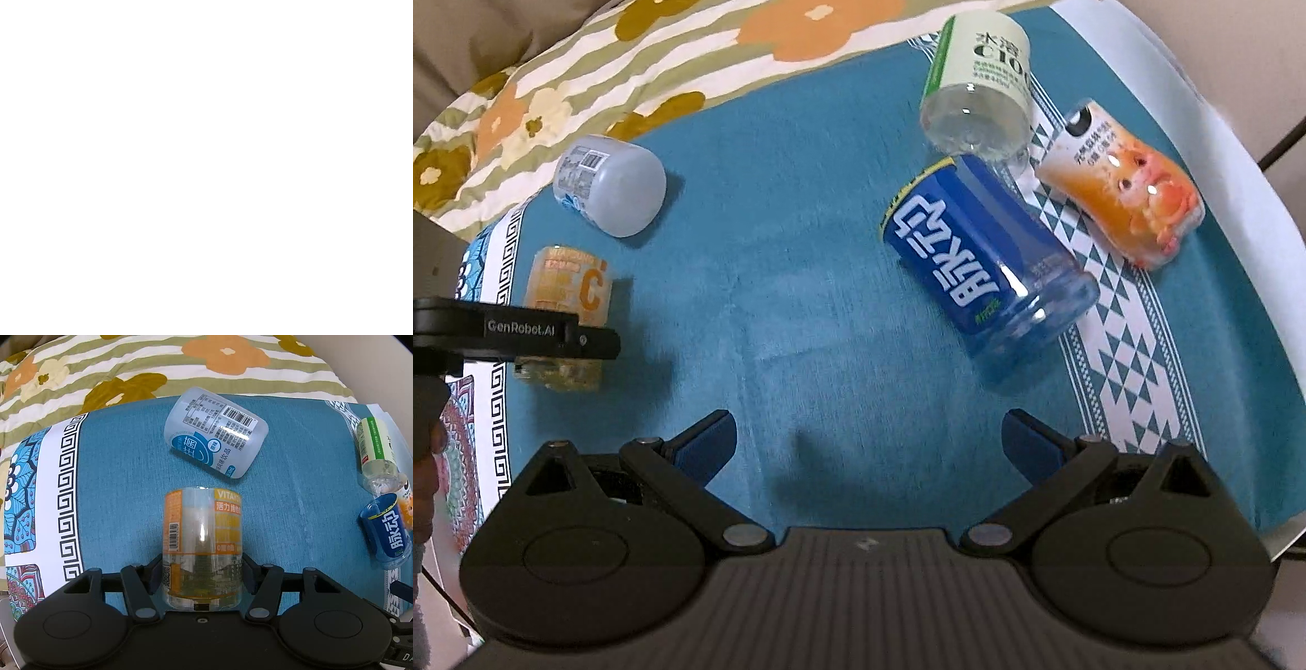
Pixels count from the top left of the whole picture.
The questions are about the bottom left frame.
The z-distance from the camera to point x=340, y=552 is 18.4 cm.
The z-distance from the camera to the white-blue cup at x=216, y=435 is 13.3 cm.
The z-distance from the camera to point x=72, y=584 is 7.4 cm.
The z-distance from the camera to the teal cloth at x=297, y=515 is 18.5 cm.
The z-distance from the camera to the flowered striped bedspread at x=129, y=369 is 41.7 cm.
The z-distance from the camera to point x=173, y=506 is 12.0 cm.
